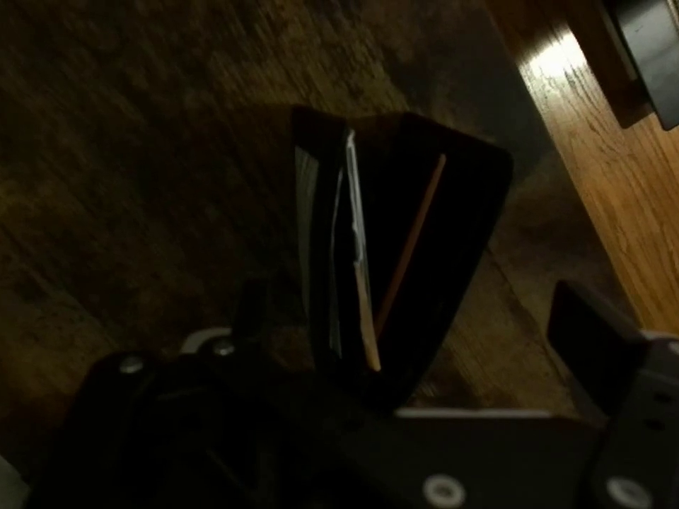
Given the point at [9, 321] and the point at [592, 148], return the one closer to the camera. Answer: The point at [9, 321] is nearer.
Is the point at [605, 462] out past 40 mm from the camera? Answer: yep
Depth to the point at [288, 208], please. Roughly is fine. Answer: About 257 mm.
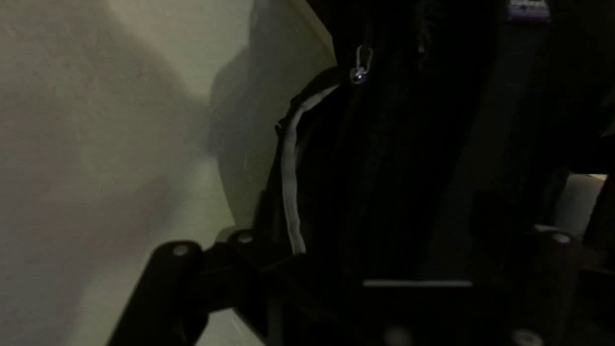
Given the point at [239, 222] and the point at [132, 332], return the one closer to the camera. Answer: The point at [132, 332] is nearer.
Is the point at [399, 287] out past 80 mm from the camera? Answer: yep
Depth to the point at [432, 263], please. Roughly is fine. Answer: About 228 mm.
